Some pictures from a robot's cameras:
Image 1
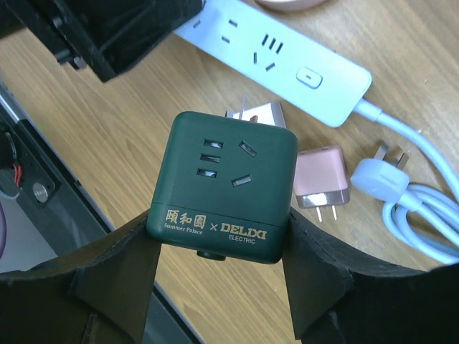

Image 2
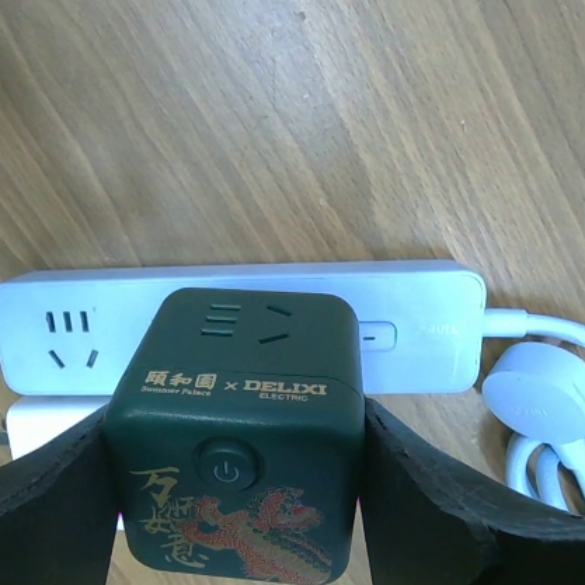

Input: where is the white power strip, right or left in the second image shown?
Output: left
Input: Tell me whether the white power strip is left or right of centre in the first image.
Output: right
